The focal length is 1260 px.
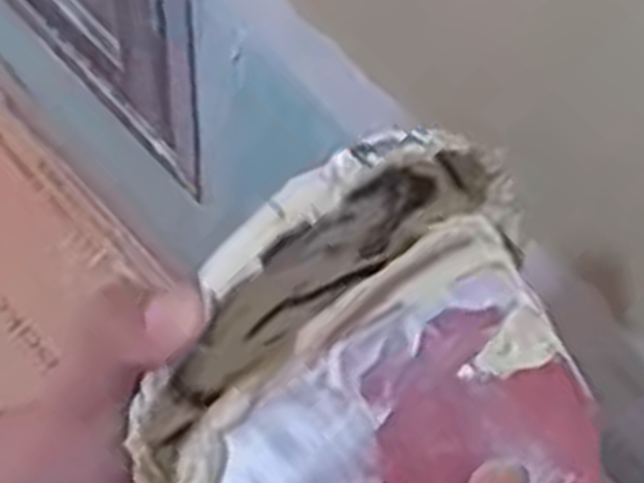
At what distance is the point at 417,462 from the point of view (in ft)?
1.293

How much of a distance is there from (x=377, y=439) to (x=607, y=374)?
294mm

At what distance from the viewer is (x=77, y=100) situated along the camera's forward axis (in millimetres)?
1499

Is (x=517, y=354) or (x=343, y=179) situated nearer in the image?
(x=343, y=179)

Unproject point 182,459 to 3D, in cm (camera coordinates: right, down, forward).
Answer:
(-4.1, 6.4, 37.7)

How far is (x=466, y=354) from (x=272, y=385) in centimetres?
6.1

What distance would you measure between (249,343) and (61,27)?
79.5cm

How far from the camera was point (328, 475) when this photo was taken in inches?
15.33

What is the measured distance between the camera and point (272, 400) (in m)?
0.394

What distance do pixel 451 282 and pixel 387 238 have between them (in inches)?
0.96

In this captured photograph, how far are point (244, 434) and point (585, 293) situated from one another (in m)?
0.309

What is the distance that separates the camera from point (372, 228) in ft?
1.301

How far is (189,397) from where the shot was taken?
14.95 inches

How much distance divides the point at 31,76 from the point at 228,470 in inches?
46.75

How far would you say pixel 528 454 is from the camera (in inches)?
15.75

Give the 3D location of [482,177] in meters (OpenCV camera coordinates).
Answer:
(0.051, -0.021, 0.411)

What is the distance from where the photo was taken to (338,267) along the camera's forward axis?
395mm

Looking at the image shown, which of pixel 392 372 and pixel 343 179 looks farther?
pixel 392 372

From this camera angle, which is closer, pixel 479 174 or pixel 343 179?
pixel 343 179

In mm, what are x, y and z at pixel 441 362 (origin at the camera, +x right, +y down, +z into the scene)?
(37, 37, 401)

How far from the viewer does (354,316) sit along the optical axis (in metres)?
0.400
